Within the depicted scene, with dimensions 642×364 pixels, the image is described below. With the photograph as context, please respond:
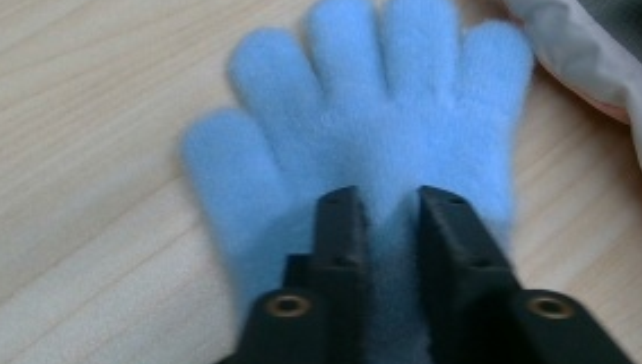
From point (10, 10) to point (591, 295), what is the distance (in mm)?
171

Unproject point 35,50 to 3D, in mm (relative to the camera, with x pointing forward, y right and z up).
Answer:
(137, -77, 35)

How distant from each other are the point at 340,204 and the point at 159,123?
2.39 inches

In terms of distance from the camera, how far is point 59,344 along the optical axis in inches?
4.20

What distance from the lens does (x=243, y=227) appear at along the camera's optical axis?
9.9 cm

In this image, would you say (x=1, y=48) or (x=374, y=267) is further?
(x=1, y=48)

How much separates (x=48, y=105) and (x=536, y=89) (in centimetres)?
13.1

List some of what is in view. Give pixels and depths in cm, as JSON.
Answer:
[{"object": "table", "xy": [25, 98], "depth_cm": 13.1}]

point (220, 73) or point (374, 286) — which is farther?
point (220, 73)

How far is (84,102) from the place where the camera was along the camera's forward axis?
0.429ft

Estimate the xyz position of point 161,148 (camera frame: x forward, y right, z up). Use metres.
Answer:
(0.126, -0.040, 0.008)

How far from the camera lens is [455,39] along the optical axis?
122mm

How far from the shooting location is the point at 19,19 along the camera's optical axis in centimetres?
14.1

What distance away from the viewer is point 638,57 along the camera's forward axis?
10.4 centimetres

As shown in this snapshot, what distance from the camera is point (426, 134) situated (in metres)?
0.106

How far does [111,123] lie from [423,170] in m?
0.080

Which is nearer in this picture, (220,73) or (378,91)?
(378,91)

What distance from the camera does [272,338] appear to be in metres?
0.062
